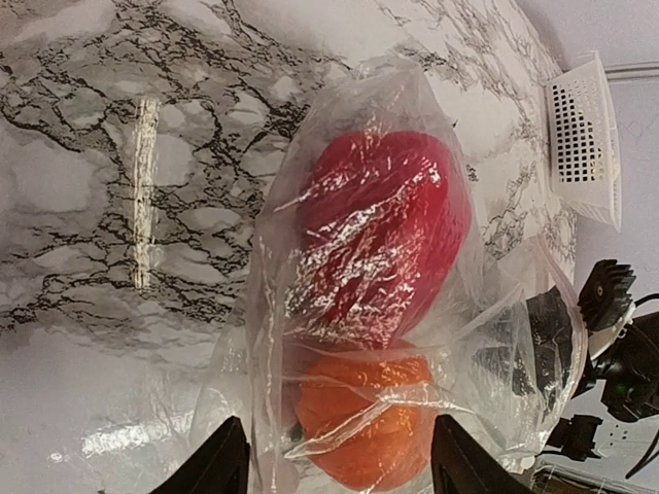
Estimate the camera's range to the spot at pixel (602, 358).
It's roughly 0.245 metres from the lens.
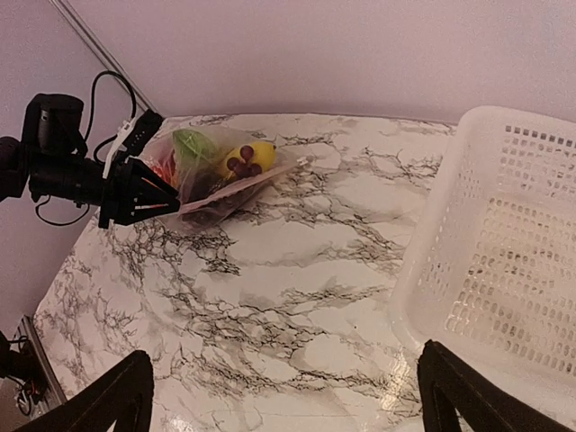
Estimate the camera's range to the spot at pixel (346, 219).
It's roughly 0.399 metres from the lens.
